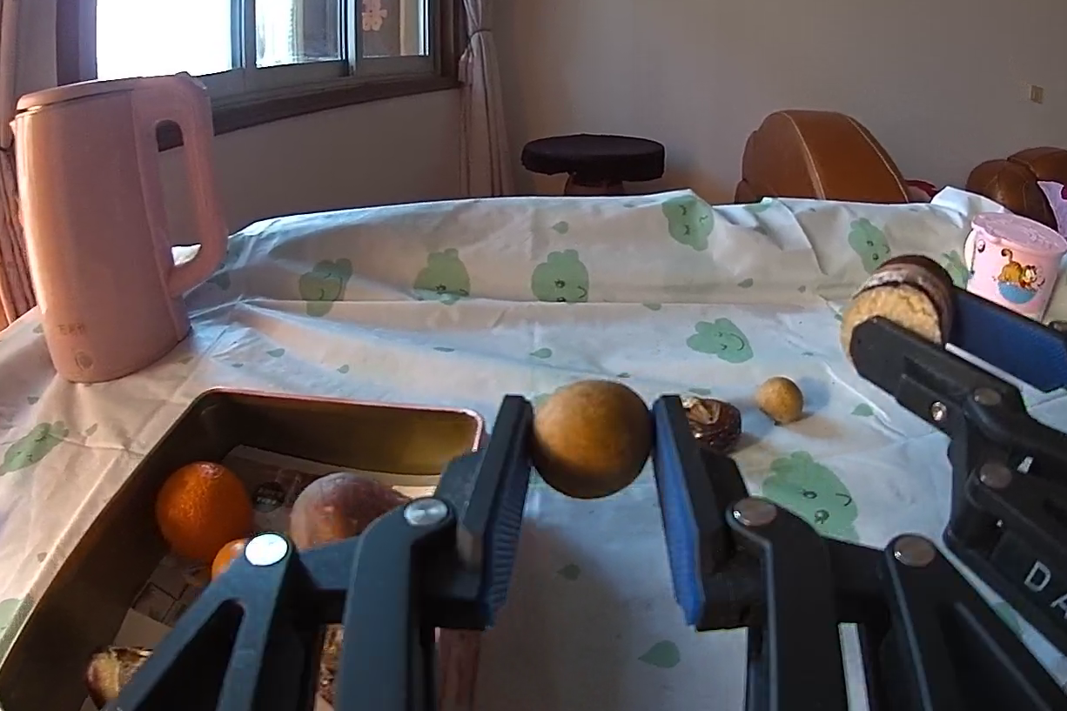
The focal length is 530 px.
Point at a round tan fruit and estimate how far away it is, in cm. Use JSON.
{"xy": [591, 437], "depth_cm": 10.2}
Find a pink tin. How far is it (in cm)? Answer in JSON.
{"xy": [328, 418], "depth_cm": 21.4}
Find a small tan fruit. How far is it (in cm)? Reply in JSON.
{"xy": [781, 400], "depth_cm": 26.9}
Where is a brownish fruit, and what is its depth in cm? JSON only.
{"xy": [341, 509], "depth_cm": 15.8}
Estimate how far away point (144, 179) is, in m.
0.28
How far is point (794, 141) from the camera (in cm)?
143.3
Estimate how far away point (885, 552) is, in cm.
6.5
